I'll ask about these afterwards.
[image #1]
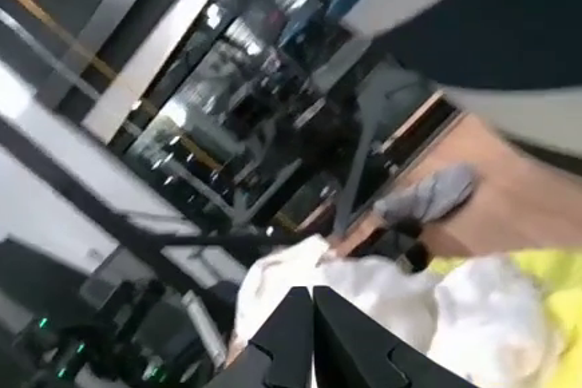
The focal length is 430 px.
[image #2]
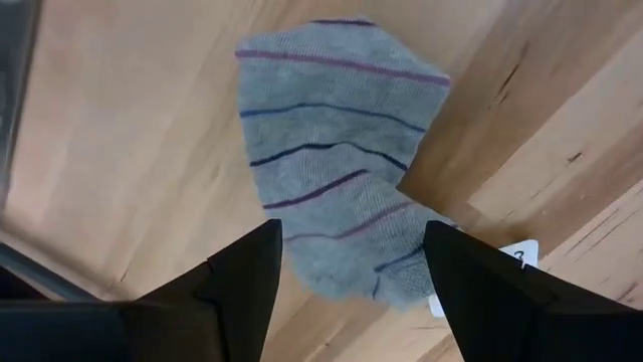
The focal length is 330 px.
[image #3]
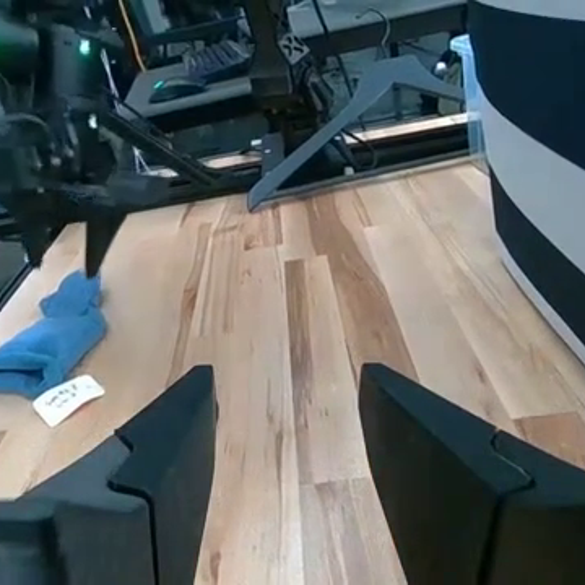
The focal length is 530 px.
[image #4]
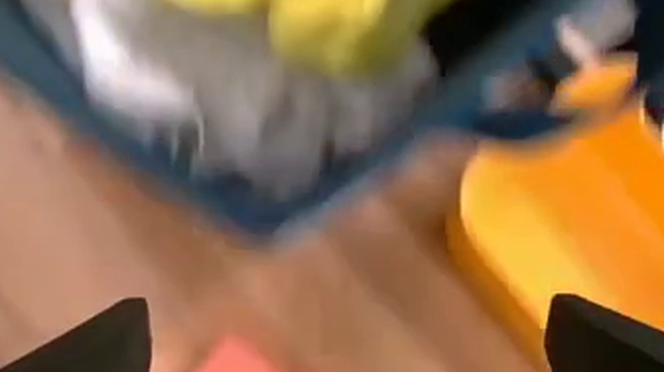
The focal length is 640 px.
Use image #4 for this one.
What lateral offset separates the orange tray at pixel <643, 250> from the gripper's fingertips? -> right: 8.2 inches
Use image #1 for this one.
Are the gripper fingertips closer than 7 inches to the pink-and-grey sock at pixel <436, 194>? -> no
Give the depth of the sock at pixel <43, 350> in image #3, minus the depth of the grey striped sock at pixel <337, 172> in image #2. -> 12.0 inches
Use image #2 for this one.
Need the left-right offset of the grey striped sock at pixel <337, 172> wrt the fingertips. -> left: 0.2 inches
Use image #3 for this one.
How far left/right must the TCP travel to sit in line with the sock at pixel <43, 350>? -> left: 7.1 inches
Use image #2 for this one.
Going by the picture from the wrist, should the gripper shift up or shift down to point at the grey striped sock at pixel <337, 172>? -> up
